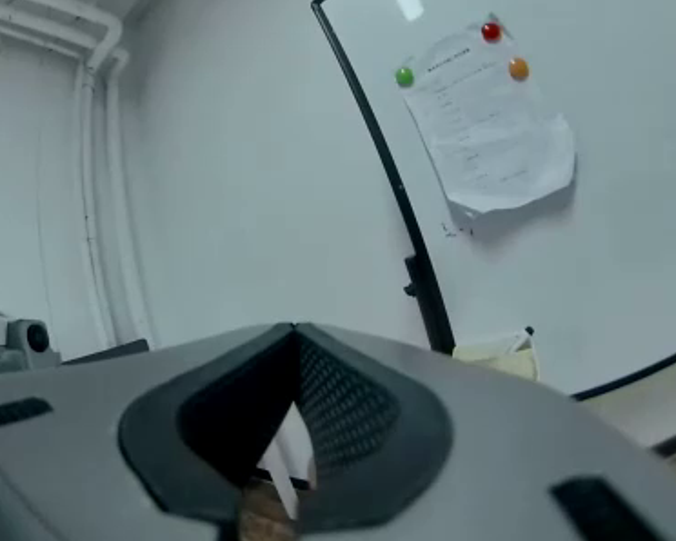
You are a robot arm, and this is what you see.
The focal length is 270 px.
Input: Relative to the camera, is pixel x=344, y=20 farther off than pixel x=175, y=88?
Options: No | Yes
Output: No
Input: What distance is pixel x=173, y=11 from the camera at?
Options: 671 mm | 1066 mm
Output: 1066 mm
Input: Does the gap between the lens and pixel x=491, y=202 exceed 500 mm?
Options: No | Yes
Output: No
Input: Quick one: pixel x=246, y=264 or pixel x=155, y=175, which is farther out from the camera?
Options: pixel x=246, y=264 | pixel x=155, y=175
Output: pixel x=155, y=175
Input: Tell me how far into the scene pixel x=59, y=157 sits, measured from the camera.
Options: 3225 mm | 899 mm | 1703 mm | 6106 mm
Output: 899 mm
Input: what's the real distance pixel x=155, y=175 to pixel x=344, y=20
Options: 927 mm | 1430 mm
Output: 1430 mm
